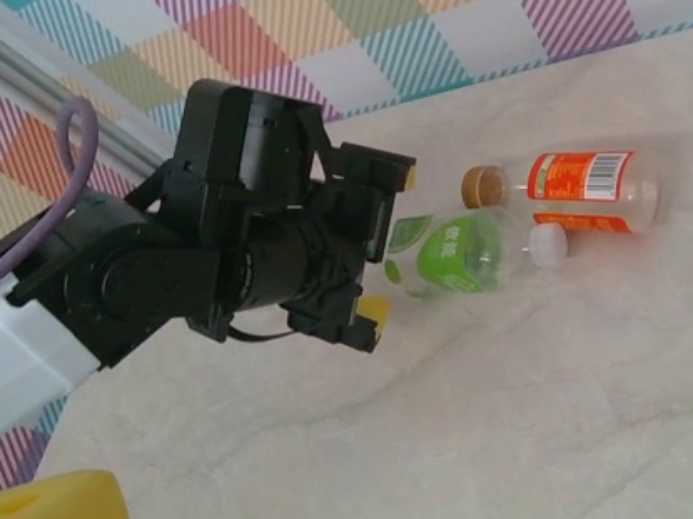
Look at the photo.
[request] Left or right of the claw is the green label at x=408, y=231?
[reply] Left.
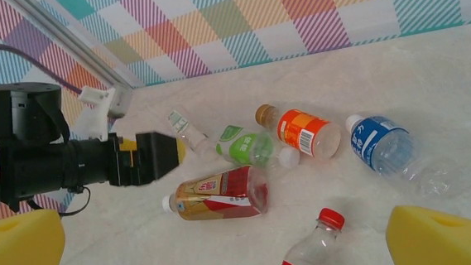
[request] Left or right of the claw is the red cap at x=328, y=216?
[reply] Right.
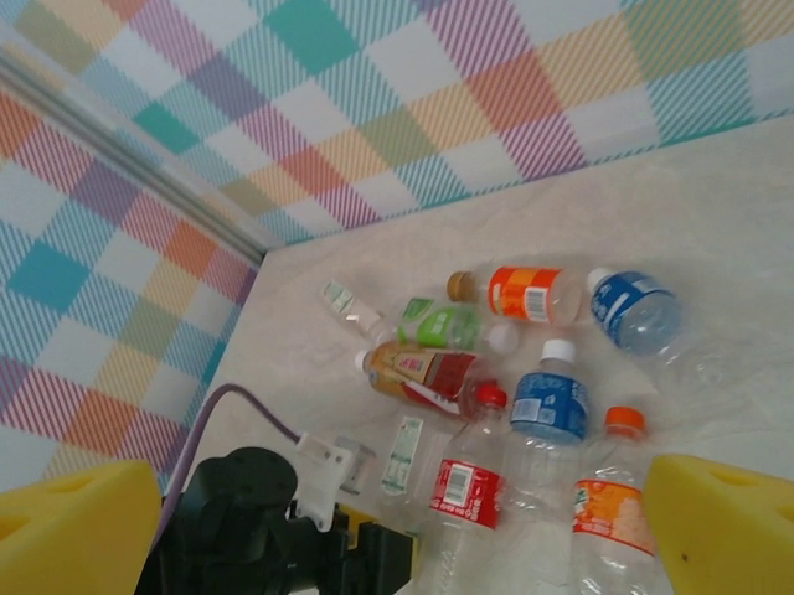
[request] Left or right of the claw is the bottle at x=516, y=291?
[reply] Right.
